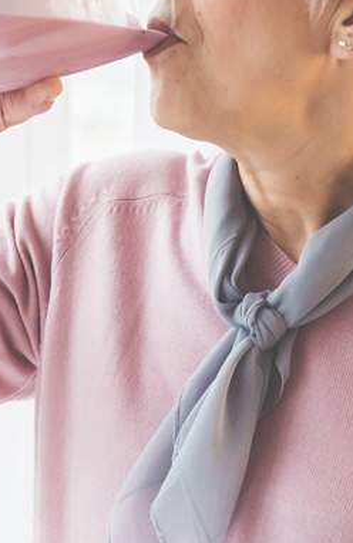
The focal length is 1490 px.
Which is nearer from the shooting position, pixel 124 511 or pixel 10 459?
pixel 124 511

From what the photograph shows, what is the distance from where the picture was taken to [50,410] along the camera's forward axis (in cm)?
145

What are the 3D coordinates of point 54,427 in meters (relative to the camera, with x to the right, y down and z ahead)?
(-0.12, 0.15, 1.45)

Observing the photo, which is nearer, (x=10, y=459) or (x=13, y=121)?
(x=13, y=121)

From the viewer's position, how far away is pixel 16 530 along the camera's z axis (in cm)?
185

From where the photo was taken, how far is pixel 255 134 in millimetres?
1358

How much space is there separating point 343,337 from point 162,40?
0.32m

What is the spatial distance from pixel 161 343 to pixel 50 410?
128mm

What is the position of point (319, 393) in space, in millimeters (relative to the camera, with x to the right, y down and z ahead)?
(131, 111, 1358)

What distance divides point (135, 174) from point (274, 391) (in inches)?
10.8

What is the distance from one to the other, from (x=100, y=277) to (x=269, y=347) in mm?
195

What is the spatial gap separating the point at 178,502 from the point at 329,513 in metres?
0.13

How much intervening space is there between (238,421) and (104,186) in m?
0.29

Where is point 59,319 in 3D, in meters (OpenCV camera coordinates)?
(-0.11, 0.05, 1.45)

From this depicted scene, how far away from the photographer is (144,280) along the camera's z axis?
1461 mm

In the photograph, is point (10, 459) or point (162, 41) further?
point (10, 459)

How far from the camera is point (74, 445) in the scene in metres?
1.44

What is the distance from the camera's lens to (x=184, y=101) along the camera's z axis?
52.0 inches

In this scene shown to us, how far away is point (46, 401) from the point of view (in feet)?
4.76

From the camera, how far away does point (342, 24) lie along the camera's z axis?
4.48 feet

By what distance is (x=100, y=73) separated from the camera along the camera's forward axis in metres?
1.88
